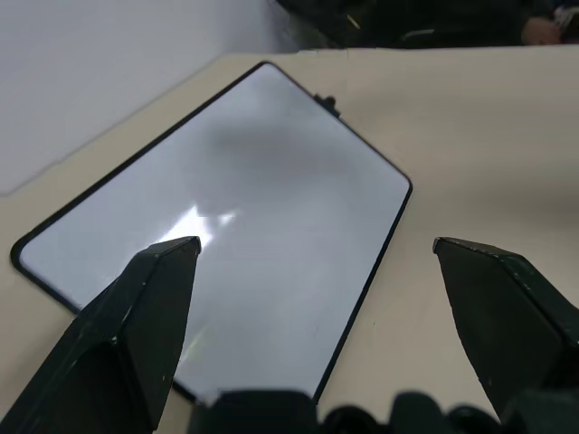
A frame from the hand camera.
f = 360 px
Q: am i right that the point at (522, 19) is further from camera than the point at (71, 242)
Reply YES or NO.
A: YES
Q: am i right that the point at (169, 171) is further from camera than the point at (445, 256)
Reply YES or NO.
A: YES
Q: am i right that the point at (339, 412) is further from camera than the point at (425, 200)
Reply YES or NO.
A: NO
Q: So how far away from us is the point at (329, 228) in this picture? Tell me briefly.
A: Maybe 28.9 centimetres.
